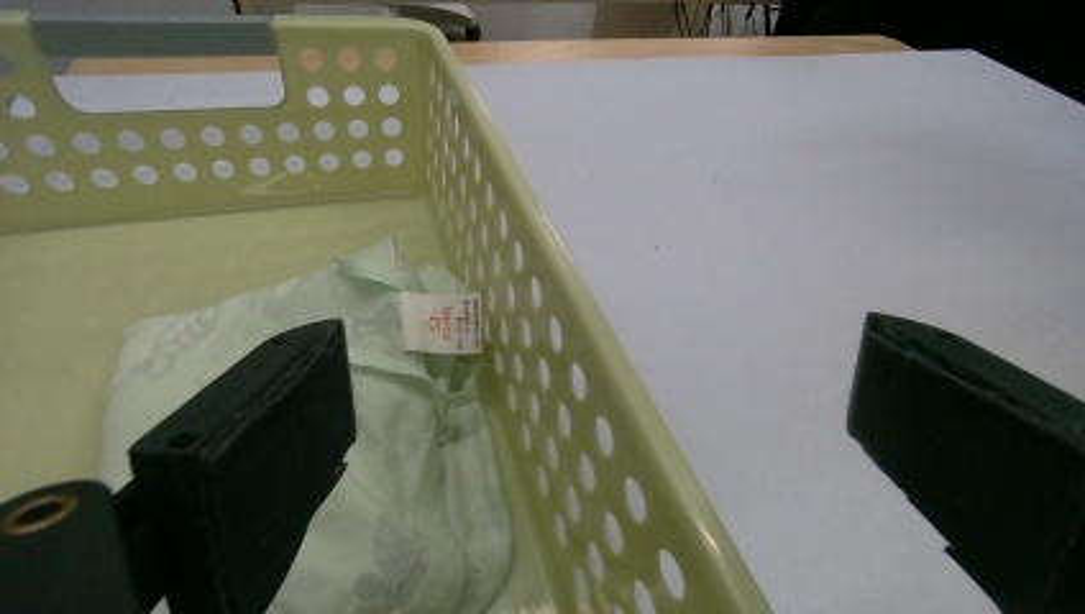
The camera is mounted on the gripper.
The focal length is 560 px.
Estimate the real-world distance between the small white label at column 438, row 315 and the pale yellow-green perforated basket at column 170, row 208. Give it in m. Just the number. 0.154
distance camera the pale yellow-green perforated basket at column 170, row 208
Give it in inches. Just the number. 9.8
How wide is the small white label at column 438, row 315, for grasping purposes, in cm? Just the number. 2.5
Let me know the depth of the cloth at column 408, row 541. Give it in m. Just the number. 0.143
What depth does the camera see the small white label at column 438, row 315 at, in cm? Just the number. 18.5
